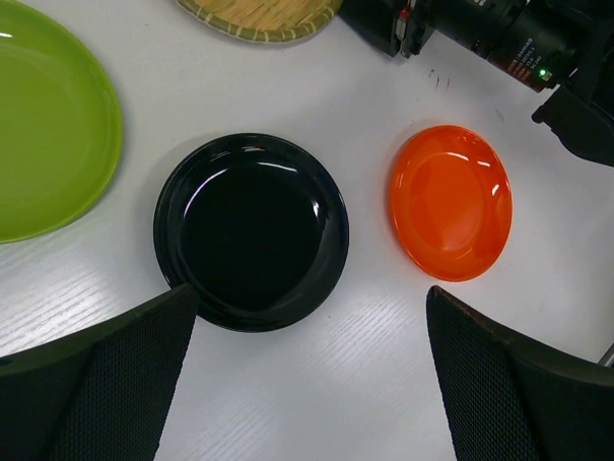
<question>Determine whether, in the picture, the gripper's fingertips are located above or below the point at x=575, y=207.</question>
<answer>In the picture, the gripper's fingertips are below the point at x=575, y=207.</answer>
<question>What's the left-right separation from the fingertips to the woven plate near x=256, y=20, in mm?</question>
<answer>49 mm left, more or less.</answer>
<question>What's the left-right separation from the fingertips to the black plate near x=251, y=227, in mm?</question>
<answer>52 mm left, more or less.</answer>
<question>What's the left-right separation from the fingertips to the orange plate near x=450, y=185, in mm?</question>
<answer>129 mm right, more or less.</answer>
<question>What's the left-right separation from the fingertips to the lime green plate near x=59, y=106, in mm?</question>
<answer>169 mm left, more or less.</answer>
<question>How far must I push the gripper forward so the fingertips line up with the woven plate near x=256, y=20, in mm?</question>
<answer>Close to 247 mm.</answer>
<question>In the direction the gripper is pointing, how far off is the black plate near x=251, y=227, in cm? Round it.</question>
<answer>Around 12 cm forward.</answer>
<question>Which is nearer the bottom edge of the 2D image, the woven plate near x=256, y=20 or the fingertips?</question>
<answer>The fingertips are nearer the bottom of the 2D image than the woven plate near x=256, y=20.</answer>
